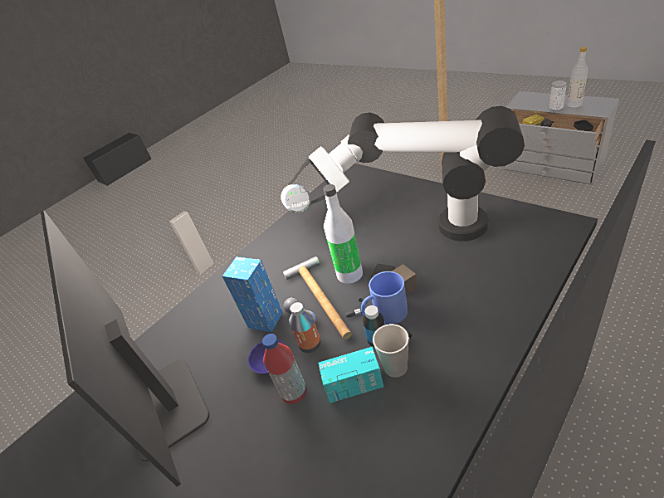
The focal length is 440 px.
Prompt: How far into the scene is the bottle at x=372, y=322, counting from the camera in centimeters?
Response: About 101.6 centimetres

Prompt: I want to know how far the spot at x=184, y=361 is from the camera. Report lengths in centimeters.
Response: About 114.0 centimetres

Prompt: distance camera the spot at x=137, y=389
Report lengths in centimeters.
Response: About 87.2 centimetres

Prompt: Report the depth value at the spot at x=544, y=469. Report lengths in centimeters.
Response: About 148.0 centimetres

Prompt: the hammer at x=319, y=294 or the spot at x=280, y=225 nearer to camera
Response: The hammer at x=319, y=294

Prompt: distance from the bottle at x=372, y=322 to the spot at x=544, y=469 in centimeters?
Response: About 96.3 centimetres

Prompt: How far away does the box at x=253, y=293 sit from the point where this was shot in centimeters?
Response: About 107.0 centimetres

